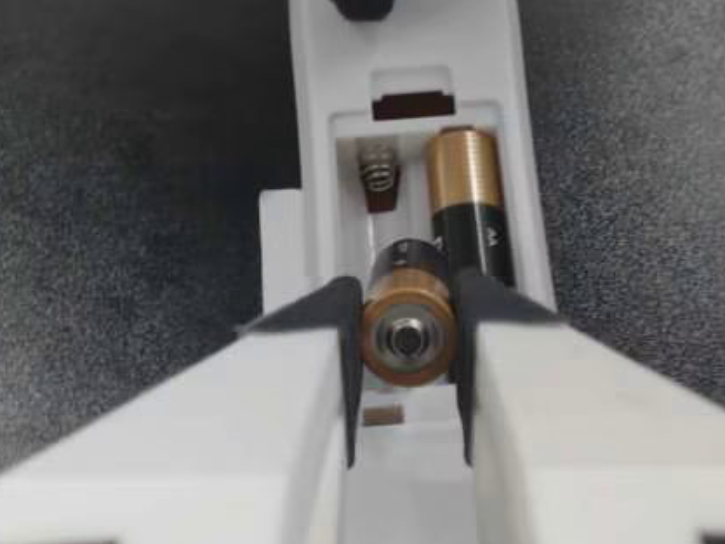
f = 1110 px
Tell me how far into the scene the black-and-copper battery at column 411, row 338 sits, measured from the camera. About 0.123 m.
Tell me how far into the scene the spring at column 378, row 174 sits, measured from the camera. About 0.212 m.
Tell me how far into the scene the point at column 289, row 129 sits, measured from the camera. About 0.239 m.
